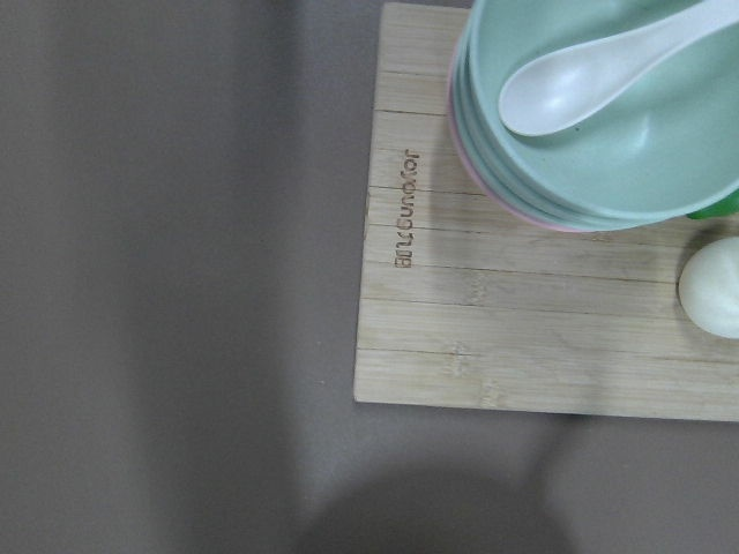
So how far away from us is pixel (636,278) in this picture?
32.7 centimetres
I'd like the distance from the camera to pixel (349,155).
33.2 centimetres
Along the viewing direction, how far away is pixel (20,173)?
32.6 centimetres
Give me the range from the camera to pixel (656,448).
35.0 centimetres
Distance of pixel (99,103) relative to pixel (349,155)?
15.5 centimetres
